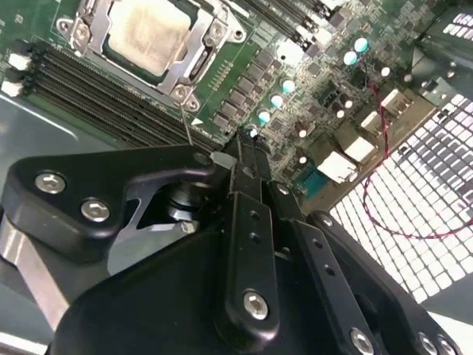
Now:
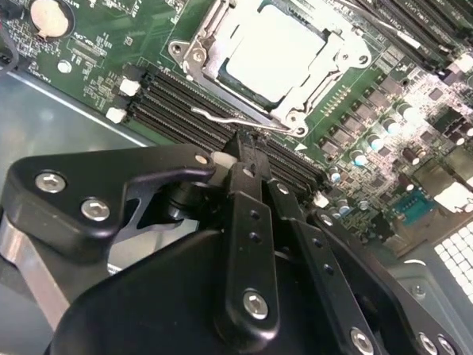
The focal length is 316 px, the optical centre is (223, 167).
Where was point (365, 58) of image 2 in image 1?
[241, 33]
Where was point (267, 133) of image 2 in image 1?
[163, 107]
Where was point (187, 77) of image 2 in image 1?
[76, 53]
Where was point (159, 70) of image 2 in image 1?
[51, 47]
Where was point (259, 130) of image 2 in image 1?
[155, 105]
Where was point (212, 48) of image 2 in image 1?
[93, 25]
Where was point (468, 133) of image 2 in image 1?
[346, 105]
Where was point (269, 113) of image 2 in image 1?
[157, 87]
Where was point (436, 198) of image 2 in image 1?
[319, 168]
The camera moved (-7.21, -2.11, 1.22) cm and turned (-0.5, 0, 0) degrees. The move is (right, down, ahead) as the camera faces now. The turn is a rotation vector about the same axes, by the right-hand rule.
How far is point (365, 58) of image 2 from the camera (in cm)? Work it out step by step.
Same point in image 1: (241, 33)
Lens distortion: small
With the camera's turn undone = (241, 33) rotated by (0.5, 0, 0) degrees = (241, 30)
Disparity in x = 241 − 365 = -124 px
Pixels from centre = 241 − 223 = 18 px
Depth = (focal length × move right − pixels from centre × move ahead) / disparity = (316 × (-7.21) − 18 × 1.22) / (-124) = (-2278.36 − 21.96) / (-124) = -2300.32 / (-124) = 18.6 cm
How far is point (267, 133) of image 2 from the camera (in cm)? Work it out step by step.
Same point in image 1: (163, 107)
Lens distortion: small
With the camera's turn undone = (163, 107) rotated by (0.5, 0, 0) degrees = (163, 104)
Disparity in x = 163 − 267 = -104 px
Pixels from centre = 163 − 223 = -60 px
Depth = (focal length × move right − pixels from centre × move ahead) / disparity = (316 × (-7.21) − (-60) × 1.22) / (-104) = (-2278.36 − (-73.2)) / (-104) = -2205.16 / (-104) = 21.2 cm
